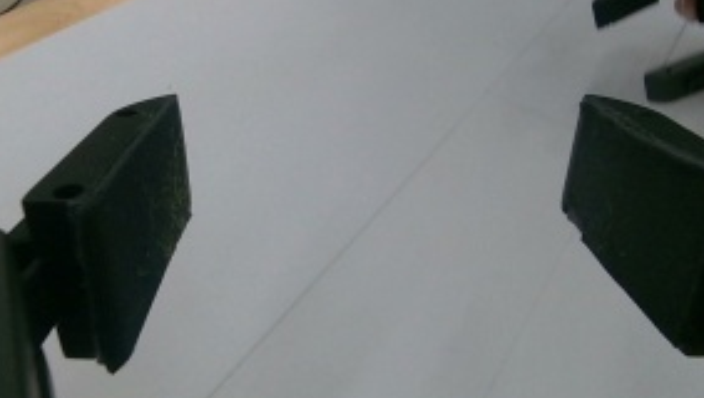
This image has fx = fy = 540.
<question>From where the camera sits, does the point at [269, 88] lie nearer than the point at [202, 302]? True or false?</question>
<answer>False.</answer>
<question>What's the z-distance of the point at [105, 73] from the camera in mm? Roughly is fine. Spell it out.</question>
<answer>Three hundred seventy-five millimetres.</answer>
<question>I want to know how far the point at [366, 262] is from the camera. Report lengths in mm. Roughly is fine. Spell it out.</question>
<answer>Two hundred seventy-three millimetres.</answer>
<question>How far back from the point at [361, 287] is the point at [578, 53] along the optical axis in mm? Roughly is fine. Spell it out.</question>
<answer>One hundred fifty-six millimetres.</answer>
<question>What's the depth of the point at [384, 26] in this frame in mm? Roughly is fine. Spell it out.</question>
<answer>Four hundred thirty-five millimetres.</answer>
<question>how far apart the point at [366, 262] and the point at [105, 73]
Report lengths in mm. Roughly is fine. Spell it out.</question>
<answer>Two hundred forty-two millimetres.</answer>
